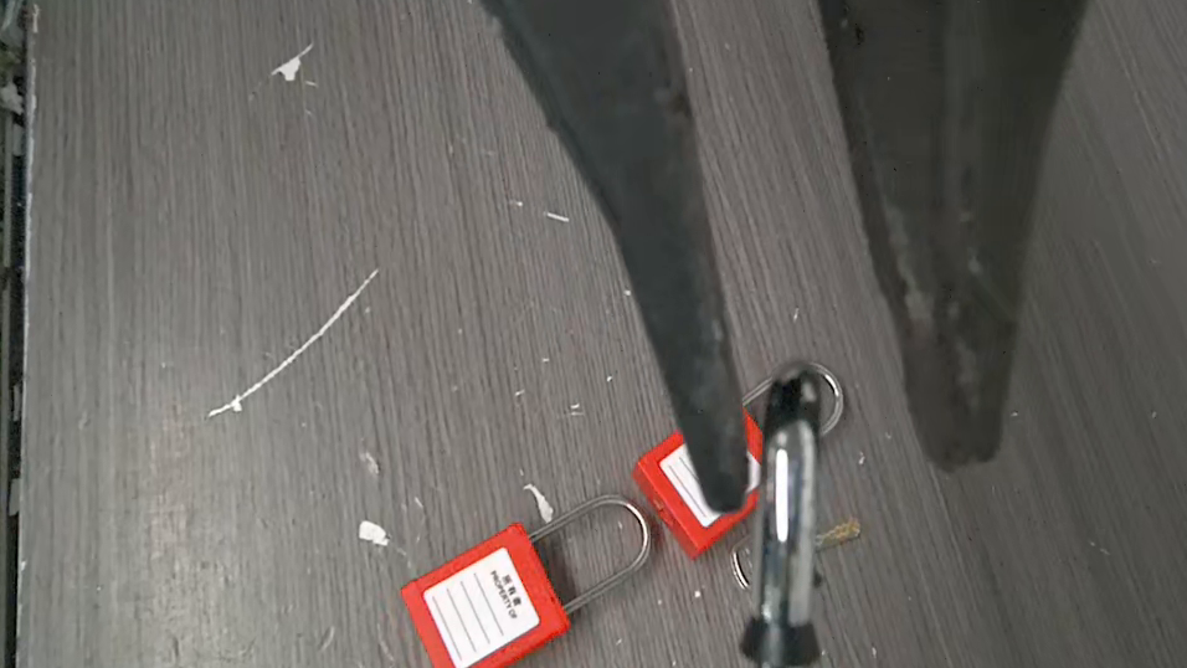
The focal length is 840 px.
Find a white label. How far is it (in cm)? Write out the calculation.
Position in the image: (483, 610)
Edges: (439, 633), (523, 585)
Apparent size = sqrt((523 - 439)^2 + (633 - 585)^2) = 97 px
Actual size ≈ 3.0 cm
Distance = focal length * actual size / apparent size = 840 * 3.0 / 97 = 26.0 cm
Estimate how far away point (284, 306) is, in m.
0.324
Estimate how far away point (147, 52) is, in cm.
35.0
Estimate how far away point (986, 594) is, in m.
0.323
